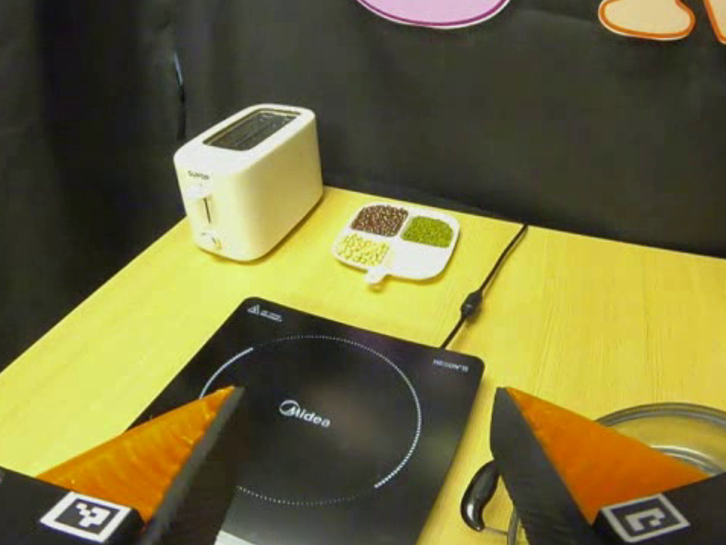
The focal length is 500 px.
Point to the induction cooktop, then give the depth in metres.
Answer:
[327, 427], 0.407 metres

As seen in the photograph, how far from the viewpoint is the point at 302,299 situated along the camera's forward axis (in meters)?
0.589

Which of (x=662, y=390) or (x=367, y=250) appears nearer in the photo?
(x=662, y=390)

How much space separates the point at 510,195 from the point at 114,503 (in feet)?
2.229

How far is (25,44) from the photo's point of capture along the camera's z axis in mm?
515

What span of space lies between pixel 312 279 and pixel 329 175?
236 mm

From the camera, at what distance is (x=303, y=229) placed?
0.709 m

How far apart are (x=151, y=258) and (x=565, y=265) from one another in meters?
0.583

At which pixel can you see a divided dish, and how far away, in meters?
[398, 238], 0.648 meters

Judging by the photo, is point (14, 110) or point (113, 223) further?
point (113, 223)

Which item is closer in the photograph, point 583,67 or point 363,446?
point 363,446

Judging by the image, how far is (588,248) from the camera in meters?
0.661

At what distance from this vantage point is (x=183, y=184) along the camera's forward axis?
22.14 inches

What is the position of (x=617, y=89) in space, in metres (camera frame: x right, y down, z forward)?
(0.334, -0.258, 0.526)

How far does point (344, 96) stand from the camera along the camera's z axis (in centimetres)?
66.8

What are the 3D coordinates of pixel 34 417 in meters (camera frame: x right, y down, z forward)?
(-0.351, 0.197, 0.420)

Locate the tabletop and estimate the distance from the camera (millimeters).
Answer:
(617,303), 566 millimeters

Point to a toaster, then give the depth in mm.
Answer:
(248, 177), 547 mm

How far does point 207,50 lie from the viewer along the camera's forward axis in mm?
693

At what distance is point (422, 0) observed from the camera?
53.3 centimetres

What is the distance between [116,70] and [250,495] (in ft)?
2.442
